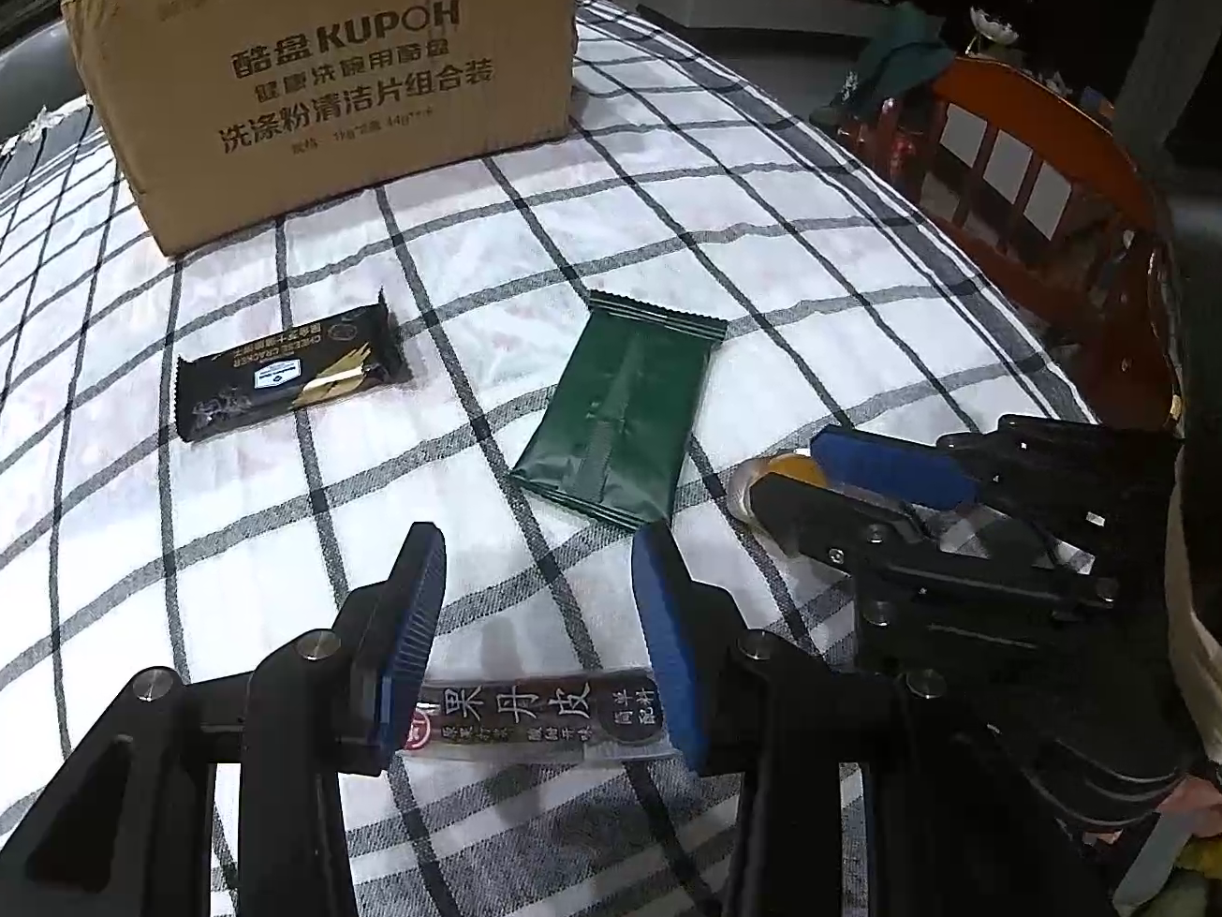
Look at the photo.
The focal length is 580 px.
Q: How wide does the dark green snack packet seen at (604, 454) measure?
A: Something like 4.6 cm.
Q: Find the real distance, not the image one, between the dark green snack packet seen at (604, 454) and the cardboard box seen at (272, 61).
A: 20.9 cm or so.
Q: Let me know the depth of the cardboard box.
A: I'd estimate 19.6 cm.
